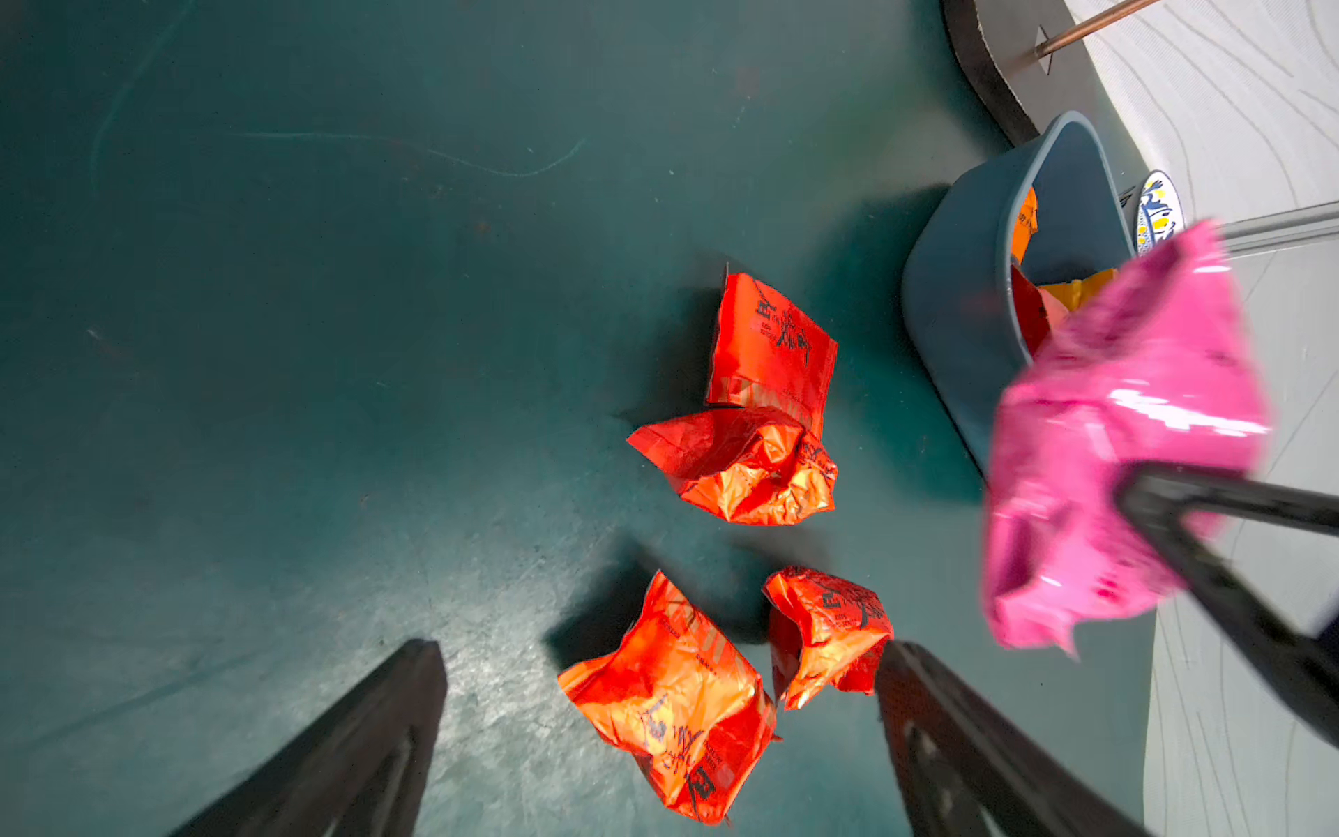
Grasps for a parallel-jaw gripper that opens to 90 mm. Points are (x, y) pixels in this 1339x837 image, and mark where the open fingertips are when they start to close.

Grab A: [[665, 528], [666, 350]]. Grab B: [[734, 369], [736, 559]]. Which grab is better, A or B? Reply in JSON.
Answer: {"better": "B", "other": "slips"}

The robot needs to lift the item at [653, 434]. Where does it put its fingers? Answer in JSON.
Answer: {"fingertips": [[724, 536], [740, 391]]}

